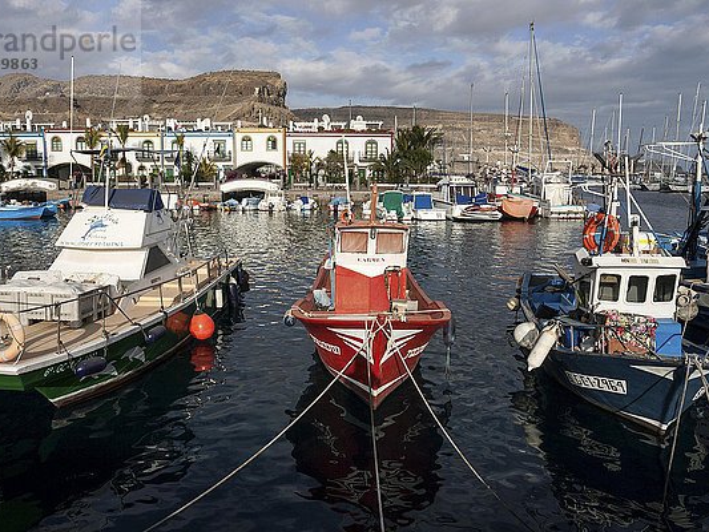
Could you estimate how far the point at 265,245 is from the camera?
143 ft

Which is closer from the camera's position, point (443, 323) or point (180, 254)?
point (443, 323)

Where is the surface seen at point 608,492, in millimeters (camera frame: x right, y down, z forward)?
(4659, 4162, 11285)

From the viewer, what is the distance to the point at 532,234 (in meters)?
53.4

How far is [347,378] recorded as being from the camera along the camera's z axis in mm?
14602

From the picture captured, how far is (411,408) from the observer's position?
14.6 metres

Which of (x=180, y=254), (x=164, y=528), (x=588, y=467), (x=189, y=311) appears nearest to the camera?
(x=164, y=528)

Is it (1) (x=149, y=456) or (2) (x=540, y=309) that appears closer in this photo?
(1) (x=149, y=456)

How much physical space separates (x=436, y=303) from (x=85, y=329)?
29.2 feet

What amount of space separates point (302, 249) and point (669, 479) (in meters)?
31.7

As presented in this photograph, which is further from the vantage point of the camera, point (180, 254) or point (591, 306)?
point (180, 254)

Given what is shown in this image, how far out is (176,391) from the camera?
15.7 meters

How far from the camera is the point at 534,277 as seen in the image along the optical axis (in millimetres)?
24013

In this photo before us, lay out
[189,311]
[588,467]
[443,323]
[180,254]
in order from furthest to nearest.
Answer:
[180,254] → [189,311] → [443,323] → [588,467]

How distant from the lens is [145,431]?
1344 centimetres

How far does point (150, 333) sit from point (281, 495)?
653 centimetres

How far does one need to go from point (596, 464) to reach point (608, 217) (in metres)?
7.83

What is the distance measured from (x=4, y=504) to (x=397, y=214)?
14.3m

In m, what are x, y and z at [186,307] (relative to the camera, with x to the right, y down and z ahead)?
(-5.14, 1.28, 18.52)

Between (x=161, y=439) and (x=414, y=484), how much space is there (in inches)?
220

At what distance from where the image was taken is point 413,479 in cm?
1161

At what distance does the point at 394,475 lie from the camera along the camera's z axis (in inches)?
460

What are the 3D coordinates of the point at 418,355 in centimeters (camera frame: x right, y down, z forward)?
(162, 228, 1552)
